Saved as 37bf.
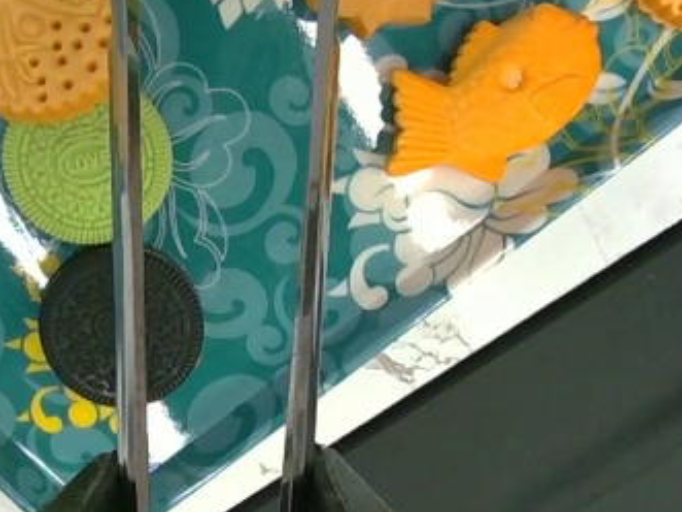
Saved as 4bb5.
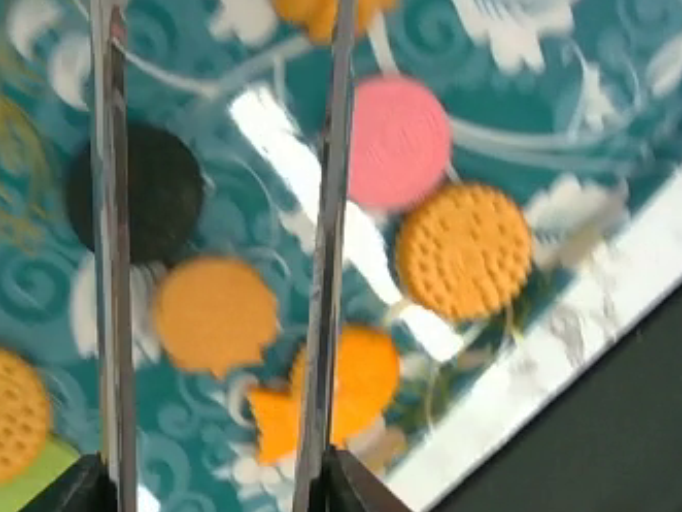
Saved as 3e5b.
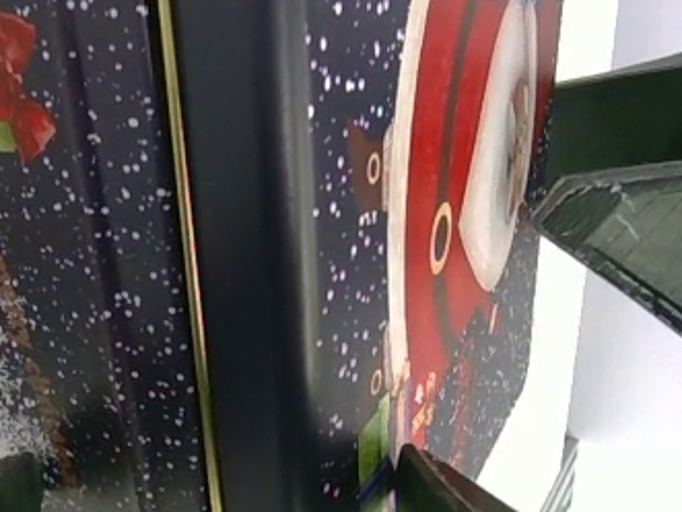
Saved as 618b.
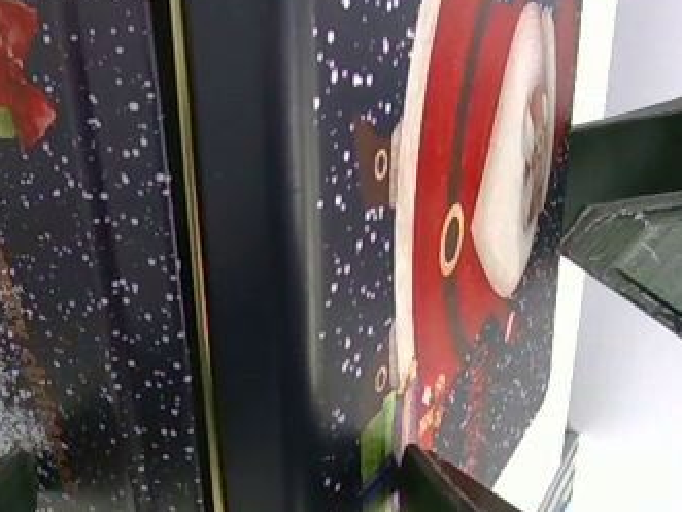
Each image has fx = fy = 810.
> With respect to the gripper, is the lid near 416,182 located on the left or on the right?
right
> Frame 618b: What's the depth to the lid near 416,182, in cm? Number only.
13.1
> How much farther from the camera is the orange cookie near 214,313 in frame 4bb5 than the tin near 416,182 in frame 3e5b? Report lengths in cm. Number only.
13.8
